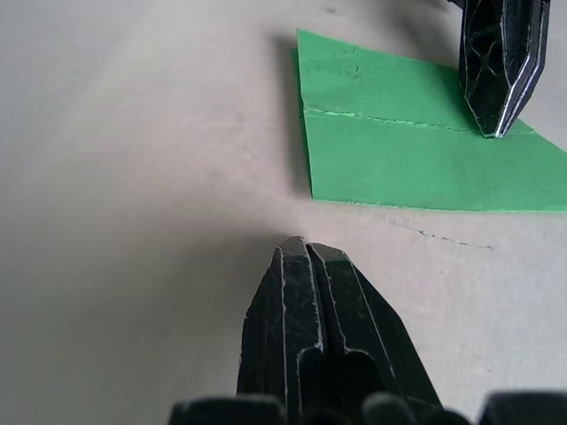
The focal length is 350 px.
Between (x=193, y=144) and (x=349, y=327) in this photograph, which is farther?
(x=193, y=144)

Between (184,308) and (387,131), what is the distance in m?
0.097

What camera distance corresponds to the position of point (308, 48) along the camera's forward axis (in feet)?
0.465

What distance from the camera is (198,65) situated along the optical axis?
127 millimetres

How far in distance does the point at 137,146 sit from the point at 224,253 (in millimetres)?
44

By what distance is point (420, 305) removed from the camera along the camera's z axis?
0.109m

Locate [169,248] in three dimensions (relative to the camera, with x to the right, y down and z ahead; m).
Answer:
(-0.032, 0.011, 0.097)

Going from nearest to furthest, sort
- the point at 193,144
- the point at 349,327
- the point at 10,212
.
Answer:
1. the point at 349,327
2. the point at 10,212
3. the point at 193,144

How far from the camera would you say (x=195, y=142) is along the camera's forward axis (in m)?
0.113

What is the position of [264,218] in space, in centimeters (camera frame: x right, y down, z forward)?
(-0.6, 0.3, 10.8)

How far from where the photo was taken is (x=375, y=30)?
0.528 ft

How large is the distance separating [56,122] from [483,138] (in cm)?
16.1

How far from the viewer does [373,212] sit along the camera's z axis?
0.118 meters

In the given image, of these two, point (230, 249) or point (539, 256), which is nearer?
point (230, 249)

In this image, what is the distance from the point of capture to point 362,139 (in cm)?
12.9

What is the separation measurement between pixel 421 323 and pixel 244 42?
120 mm

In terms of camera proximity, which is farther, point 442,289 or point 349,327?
point 442,289

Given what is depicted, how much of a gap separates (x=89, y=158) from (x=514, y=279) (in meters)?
0.147

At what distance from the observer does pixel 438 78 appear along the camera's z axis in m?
0.157

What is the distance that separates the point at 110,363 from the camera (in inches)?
3.20

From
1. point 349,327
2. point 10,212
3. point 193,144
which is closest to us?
point 349,327

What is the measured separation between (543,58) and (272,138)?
0.112 m

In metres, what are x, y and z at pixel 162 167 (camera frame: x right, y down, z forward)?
(-0.037, -0.013, 0.107)
